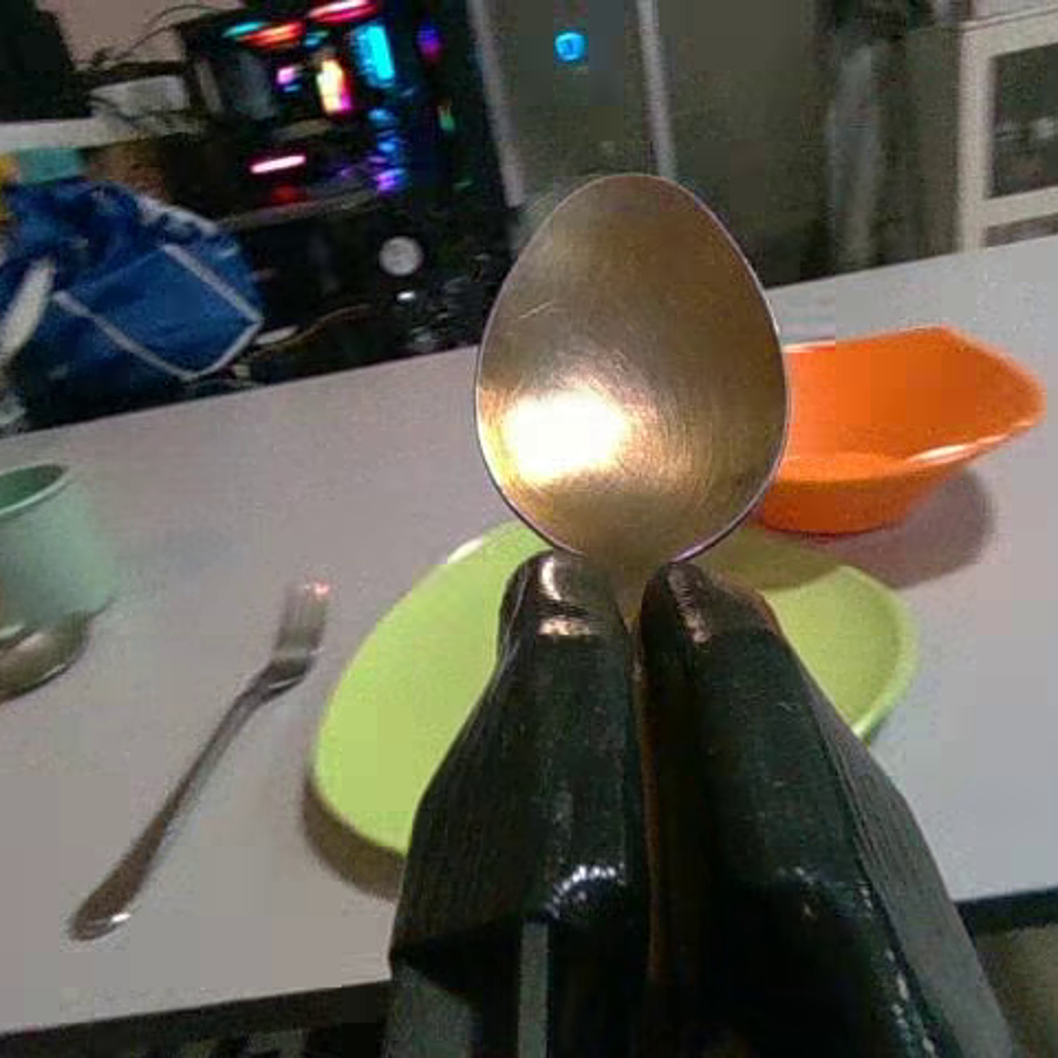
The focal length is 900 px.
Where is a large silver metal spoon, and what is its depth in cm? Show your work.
Position in the image: (629, 364)
Opposite edges: (485, 328), (786, 414)
Apparent size = √((786 - 485)² + (414 - 328)²) = 313 px
Real size ≈ 4.3 cm
Distance = focal length · real size / apparent size = 900 · 4.3 / 313 = 12.4 cm
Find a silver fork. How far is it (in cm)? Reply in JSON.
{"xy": [212, 750], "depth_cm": 37.0}
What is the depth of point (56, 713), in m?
0.42
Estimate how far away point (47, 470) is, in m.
0.51
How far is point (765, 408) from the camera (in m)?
0.12
